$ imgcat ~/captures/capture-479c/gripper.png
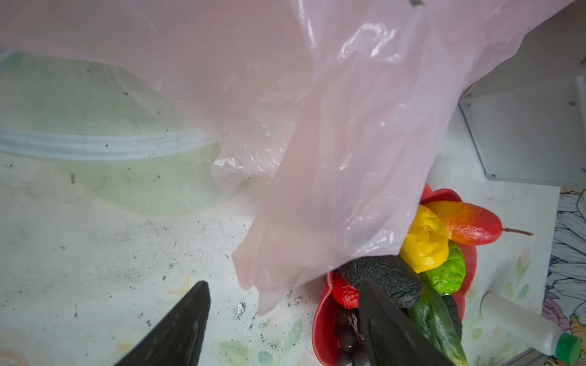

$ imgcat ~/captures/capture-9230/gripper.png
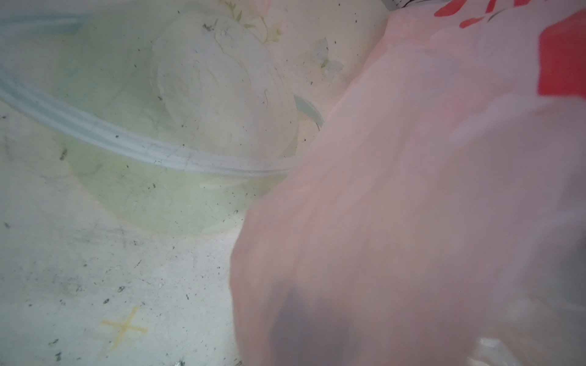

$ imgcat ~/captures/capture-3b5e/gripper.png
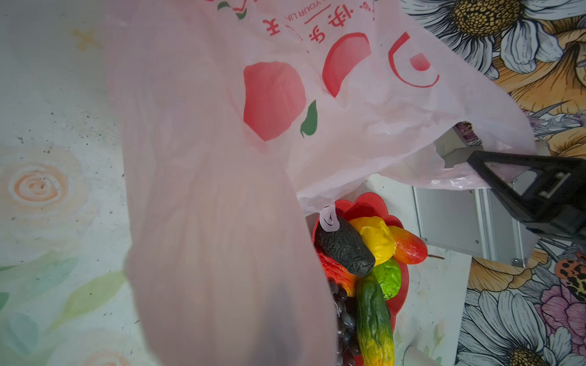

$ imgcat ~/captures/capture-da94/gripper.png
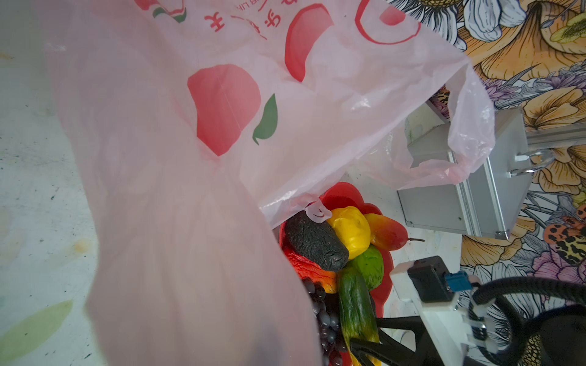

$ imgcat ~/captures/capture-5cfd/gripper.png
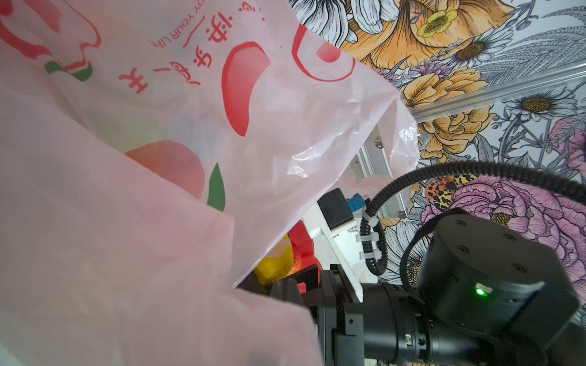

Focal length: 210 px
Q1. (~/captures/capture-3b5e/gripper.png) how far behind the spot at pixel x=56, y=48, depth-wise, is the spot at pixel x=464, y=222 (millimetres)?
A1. 223

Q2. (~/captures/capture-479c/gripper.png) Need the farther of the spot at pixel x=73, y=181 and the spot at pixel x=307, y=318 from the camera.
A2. spot at pixel x=307, y=318

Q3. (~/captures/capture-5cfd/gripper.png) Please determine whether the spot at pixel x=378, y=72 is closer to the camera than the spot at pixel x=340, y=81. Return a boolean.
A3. False

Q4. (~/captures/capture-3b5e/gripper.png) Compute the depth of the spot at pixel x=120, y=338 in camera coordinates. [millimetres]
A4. 205

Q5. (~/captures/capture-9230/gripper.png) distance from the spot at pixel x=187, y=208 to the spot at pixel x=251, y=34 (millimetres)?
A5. 169

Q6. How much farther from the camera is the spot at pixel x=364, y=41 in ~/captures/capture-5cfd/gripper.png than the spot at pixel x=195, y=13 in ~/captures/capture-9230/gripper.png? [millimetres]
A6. 279

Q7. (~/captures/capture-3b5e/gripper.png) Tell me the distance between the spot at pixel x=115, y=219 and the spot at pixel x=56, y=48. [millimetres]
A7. 154

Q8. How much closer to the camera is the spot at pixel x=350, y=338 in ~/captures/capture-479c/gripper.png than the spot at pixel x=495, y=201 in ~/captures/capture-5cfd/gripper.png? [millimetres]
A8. 373

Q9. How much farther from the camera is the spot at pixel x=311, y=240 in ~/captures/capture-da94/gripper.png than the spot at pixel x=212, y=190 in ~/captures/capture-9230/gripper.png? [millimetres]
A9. 59

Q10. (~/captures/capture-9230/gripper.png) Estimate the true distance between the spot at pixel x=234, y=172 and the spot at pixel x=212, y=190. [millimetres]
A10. 26

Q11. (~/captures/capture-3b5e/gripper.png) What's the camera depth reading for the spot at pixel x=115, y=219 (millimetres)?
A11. 204

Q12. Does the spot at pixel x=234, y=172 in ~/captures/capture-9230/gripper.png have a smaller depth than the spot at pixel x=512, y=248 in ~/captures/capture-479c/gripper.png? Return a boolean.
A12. True

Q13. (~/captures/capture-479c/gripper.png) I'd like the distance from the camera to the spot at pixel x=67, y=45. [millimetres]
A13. 154

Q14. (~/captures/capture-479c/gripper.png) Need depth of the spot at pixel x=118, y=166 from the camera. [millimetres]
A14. 172

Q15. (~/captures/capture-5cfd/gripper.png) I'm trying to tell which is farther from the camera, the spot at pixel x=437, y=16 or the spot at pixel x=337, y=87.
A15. spot at pixel x=437, y=16

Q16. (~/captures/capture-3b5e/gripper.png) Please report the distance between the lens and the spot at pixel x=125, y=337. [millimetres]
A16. 207

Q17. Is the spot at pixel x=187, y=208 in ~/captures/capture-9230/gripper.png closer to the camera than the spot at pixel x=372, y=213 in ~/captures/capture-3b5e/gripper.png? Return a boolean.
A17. True

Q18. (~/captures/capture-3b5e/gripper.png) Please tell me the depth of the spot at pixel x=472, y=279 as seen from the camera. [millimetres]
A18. 672

